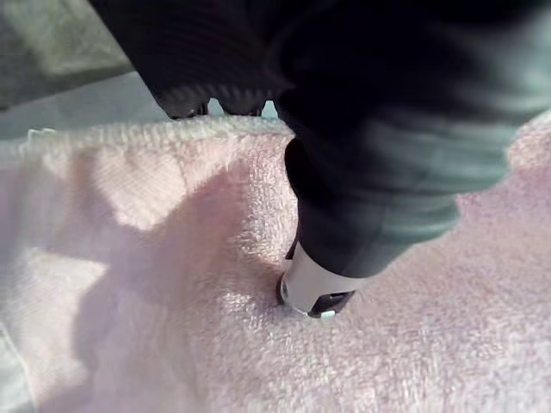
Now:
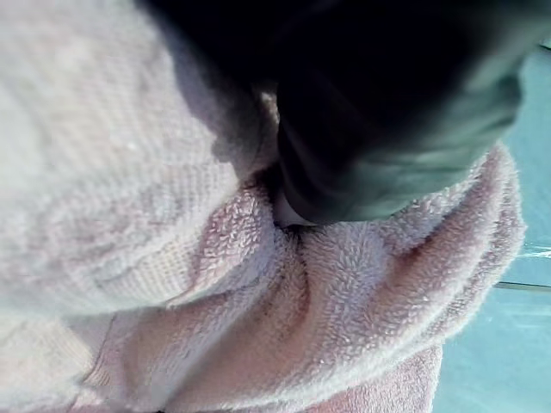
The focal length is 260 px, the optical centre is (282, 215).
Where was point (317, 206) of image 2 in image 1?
moved
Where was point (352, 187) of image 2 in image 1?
moved
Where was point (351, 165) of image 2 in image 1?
moved
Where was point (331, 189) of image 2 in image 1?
moved
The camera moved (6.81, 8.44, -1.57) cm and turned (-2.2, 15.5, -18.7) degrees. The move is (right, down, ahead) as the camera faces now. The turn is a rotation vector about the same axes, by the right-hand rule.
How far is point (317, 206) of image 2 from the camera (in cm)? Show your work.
In image 1: it moved, so can't triangulate
Estimated depth ≈ 7.3 cm
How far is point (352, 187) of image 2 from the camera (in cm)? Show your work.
In image 1: it moved, so can't triangulate
Estimated depth ≈ 7.2 cm
